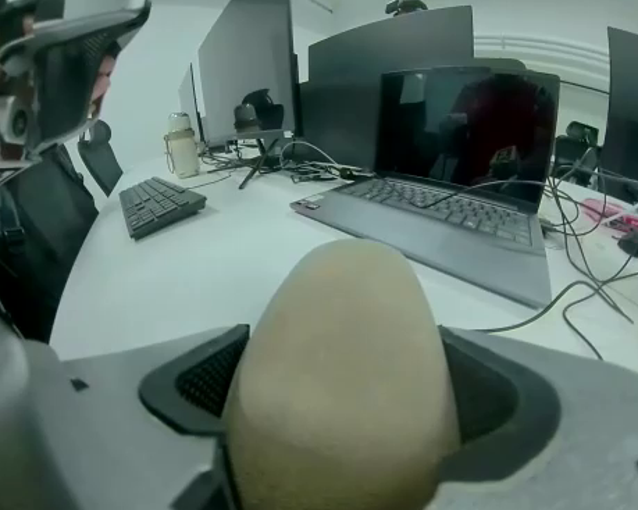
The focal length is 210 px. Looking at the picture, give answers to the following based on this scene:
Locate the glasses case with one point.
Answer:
(341, 392)

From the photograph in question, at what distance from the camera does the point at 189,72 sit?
647 millimetres

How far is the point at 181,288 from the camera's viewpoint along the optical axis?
17.5cm

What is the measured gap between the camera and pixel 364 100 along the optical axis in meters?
0.388

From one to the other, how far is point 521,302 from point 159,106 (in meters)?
3.009

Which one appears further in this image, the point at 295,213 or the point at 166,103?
the point at 166,103

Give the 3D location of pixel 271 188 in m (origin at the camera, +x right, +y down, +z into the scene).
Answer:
(-0.098, -0.134, 0.410)

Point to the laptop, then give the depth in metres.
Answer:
(452, 203), 0.269 metres

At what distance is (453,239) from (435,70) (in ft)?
1.002

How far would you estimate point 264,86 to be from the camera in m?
0.318

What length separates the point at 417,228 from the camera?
0.221m

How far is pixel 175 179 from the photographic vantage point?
0.583m

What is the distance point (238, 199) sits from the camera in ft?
1.193

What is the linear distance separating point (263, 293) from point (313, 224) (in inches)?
4.84

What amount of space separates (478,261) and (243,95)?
53.2cm

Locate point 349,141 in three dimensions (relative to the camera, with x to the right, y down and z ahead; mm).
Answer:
(73, -279, 463)

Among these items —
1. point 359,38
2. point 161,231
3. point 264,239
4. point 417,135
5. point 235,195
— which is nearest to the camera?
point 264,239

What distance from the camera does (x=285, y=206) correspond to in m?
0.321

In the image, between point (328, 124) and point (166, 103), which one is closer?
point (328, 124)
